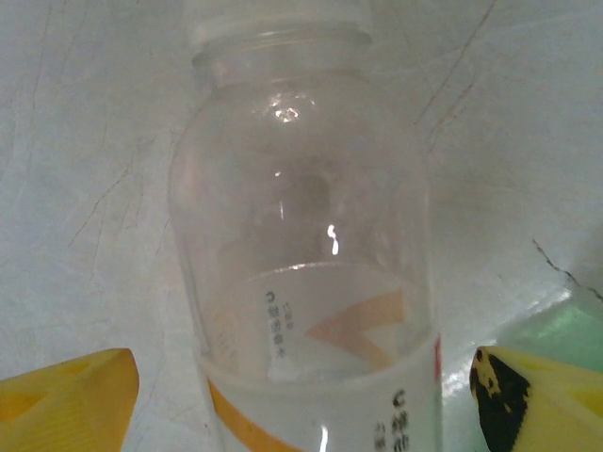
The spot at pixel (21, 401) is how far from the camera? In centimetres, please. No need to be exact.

The spot at pixel (21, 401) sits about 7 cm away.

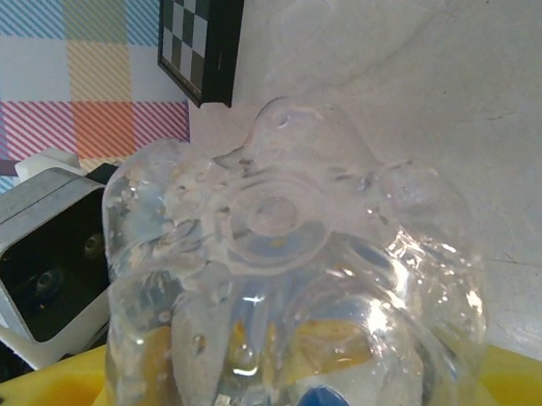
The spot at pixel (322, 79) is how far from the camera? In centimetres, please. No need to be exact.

The spot at pixel (322, 79) sits about 35 cm away.

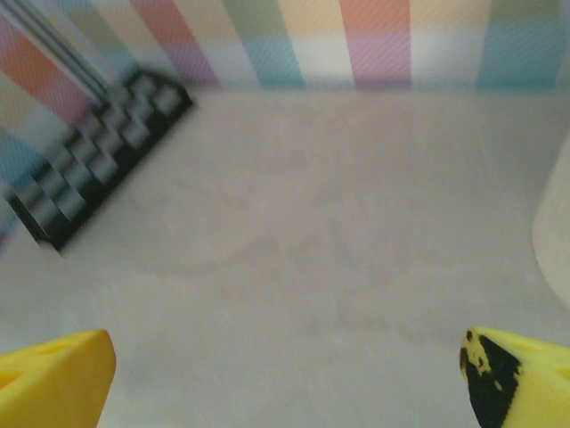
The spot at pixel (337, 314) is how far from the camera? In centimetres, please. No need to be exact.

The spot at pixel (337, 314) sits about 39 cm away.

